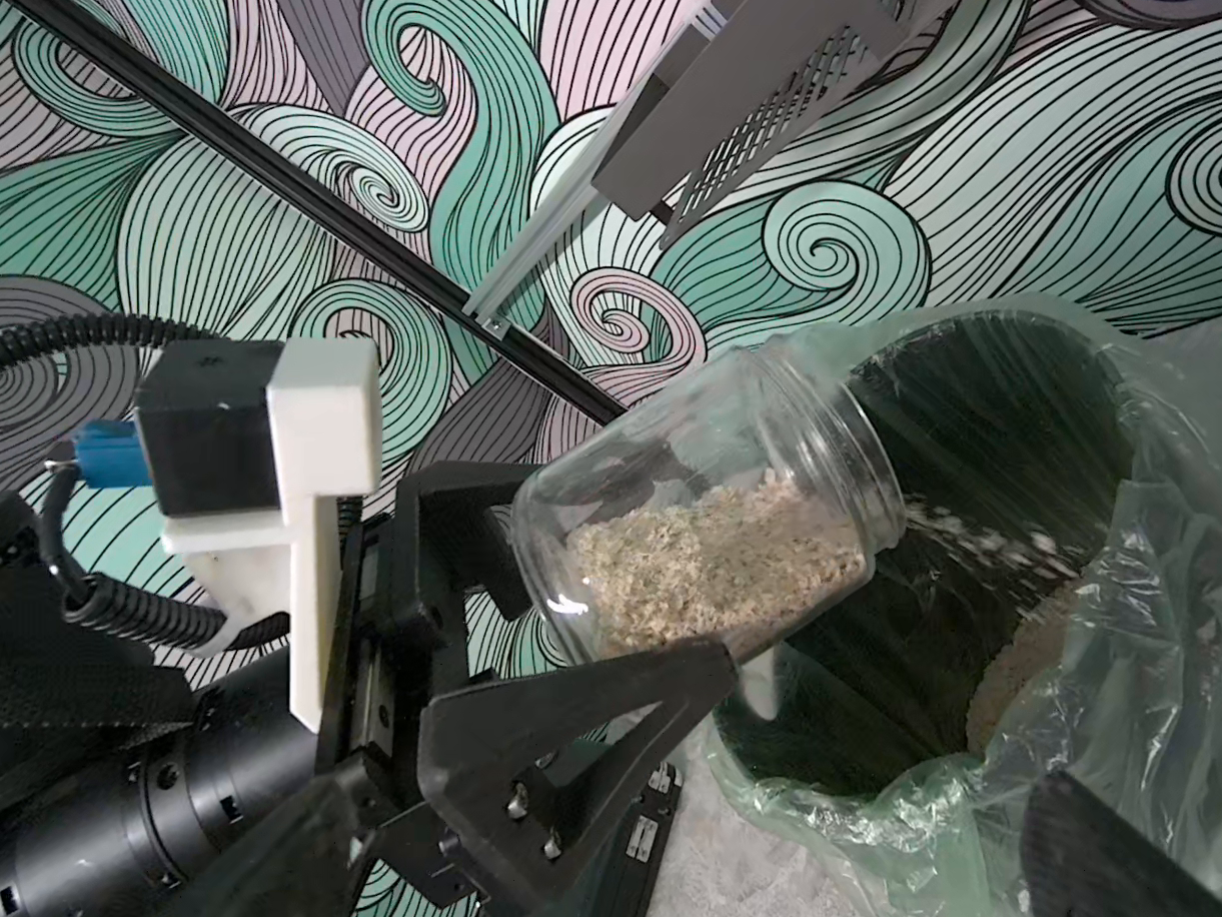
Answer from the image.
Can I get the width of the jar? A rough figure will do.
11 cm
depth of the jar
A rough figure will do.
20 cm
